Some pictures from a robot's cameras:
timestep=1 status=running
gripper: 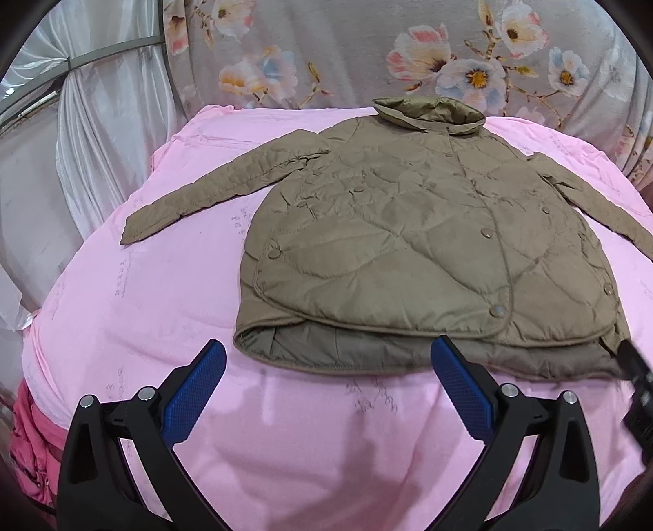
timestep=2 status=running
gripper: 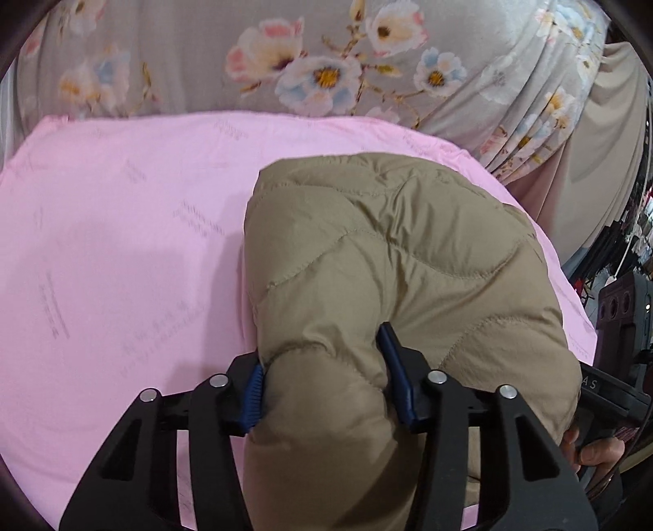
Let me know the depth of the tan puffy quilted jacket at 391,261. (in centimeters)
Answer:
13.6cm
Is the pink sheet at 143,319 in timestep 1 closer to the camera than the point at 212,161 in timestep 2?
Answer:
yes
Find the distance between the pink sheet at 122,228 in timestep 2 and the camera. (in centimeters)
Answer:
25.4cm
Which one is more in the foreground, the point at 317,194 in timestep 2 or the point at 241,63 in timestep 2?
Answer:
the point at 317,194 in timestep 2
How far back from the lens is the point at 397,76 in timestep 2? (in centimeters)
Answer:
51.2cm
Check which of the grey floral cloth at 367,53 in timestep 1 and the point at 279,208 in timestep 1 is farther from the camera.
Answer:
the grey floral cloth at 367,53 in timestep 1
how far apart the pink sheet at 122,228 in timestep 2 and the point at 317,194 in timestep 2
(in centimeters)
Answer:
28.8cm
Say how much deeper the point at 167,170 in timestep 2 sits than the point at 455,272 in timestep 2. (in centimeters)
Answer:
21.8cm
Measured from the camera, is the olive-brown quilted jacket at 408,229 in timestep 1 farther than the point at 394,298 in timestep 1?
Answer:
yes
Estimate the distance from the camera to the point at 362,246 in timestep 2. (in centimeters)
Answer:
13.0cm
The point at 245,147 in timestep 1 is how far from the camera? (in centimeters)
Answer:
53.3cm
